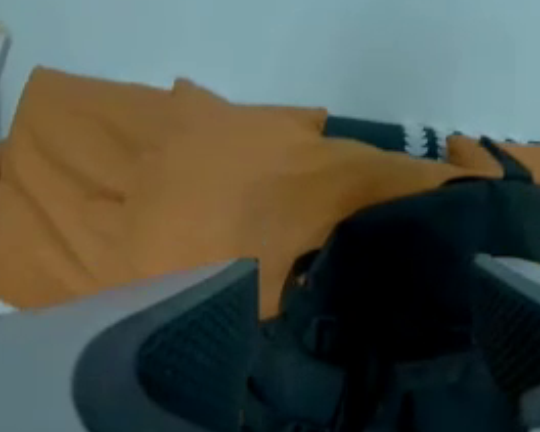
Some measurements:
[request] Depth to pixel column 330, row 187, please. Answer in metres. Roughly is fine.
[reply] 0.32 metres
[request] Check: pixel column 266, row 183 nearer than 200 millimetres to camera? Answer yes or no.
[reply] no
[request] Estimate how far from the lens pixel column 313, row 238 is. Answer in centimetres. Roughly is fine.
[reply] 30 centimetres
